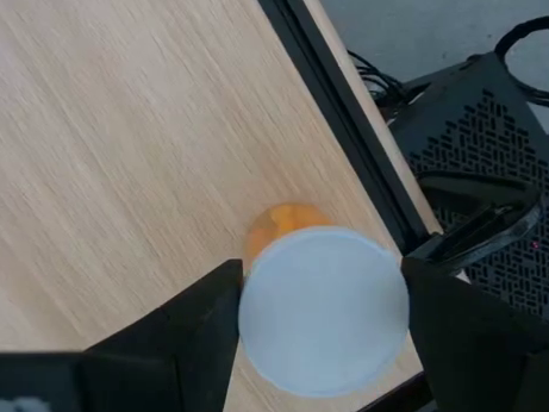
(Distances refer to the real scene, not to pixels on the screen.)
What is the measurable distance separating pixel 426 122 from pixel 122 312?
443 mm

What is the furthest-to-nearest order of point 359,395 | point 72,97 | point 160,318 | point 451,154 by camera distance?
1. point 451,154
2. point 359,395
3. point 72,97
4. point 160,318

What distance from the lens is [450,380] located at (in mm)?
78

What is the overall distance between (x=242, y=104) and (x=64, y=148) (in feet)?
0.227

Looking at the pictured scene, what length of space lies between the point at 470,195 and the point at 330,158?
0.102 m

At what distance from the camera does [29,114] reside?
0.471ft

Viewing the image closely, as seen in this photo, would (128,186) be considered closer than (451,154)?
Yes

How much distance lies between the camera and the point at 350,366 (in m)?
0.100

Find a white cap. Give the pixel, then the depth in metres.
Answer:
[323,305], 0.098 metres

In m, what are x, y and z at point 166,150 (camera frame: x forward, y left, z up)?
(0.150, 0.042, 0.021)

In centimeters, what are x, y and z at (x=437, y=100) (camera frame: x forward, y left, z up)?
(48.6, -20.8, 13.4)

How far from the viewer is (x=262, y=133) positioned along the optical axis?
152 mm

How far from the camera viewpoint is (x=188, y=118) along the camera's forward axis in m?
0.149

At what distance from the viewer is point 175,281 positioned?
0.159 meters

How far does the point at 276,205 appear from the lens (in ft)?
0.517

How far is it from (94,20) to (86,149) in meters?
0.047

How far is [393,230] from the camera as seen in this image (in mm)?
186

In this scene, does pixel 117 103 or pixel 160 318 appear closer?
pixel 160 318
